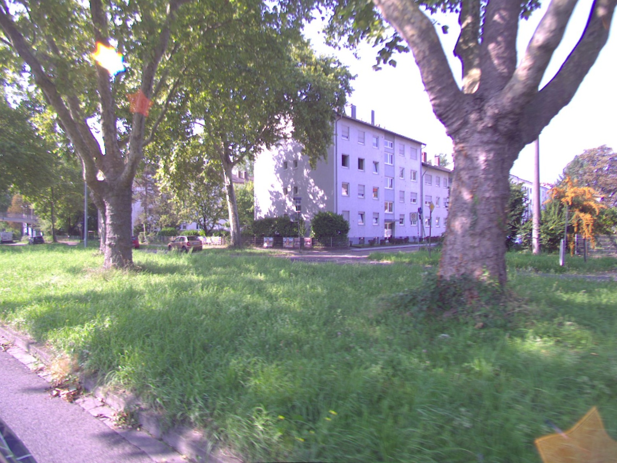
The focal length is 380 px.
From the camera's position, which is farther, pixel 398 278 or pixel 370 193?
pixel 370 193

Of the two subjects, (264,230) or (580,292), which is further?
(264,230)

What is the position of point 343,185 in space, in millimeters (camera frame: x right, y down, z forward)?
(3451, -4432, 38436)

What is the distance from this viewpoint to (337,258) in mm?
26914

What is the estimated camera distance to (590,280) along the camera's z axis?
8.08 meters

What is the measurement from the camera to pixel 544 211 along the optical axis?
906 inches

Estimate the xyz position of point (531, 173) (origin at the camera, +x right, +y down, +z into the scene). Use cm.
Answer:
(1275, -320, 2231)

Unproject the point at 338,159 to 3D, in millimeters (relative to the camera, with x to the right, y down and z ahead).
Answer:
(2895, -6784, 37661)

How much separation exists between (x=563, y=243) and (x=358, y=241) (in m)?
20.3

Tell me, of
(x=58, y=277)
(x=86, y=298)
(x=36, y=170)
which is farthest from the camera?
(x=36, y=170)

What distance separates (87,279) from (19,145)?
2509 centimetres

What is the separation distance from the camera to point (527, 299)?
4670mm

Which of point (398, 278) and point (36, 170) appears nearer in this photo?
point (398, 278)

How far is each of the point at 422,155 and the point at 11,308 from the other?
55.8 m

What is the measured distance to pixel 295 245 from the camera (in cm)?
3393

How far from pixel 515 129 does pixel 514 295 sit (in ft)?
6.22

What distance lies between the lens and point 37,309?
7.02m

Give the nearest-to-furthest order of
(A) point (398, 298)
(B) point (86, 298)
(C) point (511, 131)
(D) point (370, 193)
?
(C) point (511, 131) < (A) point (398, 298) < (B) point (86, 298) < (D) point (370, 193)

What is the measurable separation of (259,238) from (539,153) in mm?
23665

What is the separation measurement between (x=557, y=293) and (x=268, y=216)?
38386mm

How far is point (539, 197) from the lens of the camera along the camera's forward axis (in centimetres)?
2227

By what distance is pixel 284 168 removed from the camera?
42.0m

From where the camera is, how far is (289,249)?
34.4 m
